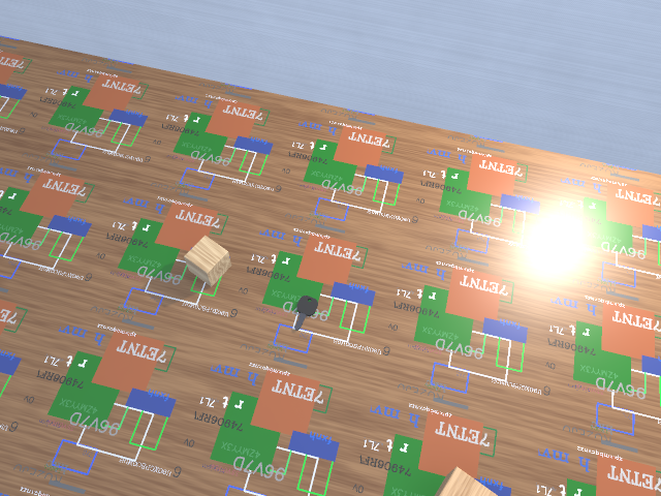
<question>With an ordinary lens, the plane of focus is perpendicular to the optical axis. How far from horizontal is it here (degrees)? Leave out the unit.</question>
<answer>29</answer>
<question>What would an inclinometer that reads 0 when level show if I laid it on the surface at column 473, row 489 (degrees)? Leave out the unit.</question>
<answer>0</answer>
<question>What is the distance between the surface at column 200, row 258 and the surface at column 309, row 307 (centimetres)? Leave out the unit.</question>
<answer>12</answer>
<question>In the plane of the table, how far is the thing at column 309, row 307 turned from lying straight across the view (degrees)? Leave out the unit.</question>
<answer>68</answer>
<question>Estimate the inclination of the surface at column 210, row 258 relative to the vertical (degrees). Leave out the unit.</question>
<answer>89</answer>
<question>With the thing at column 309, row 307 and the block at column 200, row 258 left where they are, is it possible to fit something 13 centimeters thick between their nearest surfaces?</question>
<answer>No</answer>
